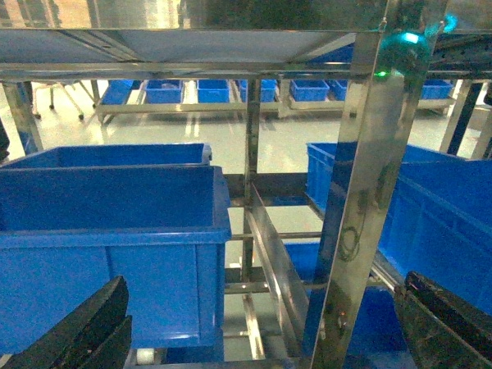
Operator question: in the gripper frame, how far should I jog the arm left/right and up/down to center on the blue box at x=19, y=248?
25.3 centimetres to the left, 16.1 centimetres down
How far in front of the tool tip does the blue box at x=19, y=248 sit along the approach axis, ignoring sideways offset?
22.2 centimetres
